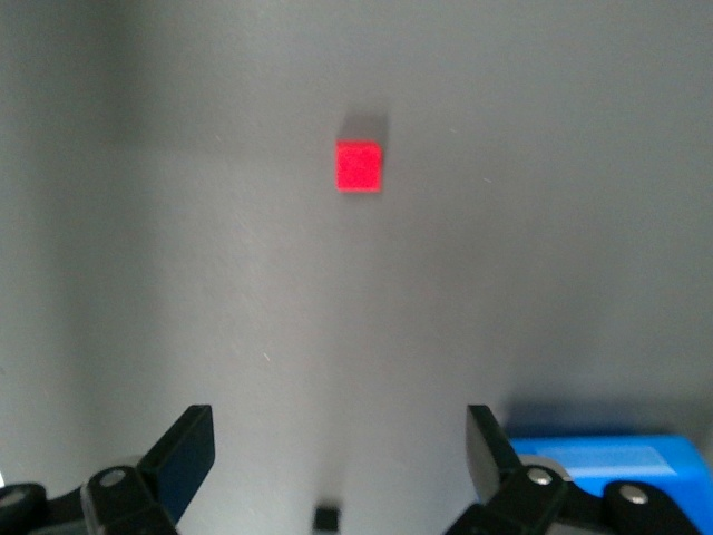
1. In this picture, how far from the camera is the spot at (215, 427) in mm?
497
2. In this picture, how far from the camera is the spot at (337, 149) in mm?
370
3. In this picture, how far from the camera is the spot at (162, 142) in mm?
358
4. In this picture, how far from the camera is the spot at (388, 173) in mm?
383
5. In this picture, how far from the camera is the spot at (443, 417) in mm?
515
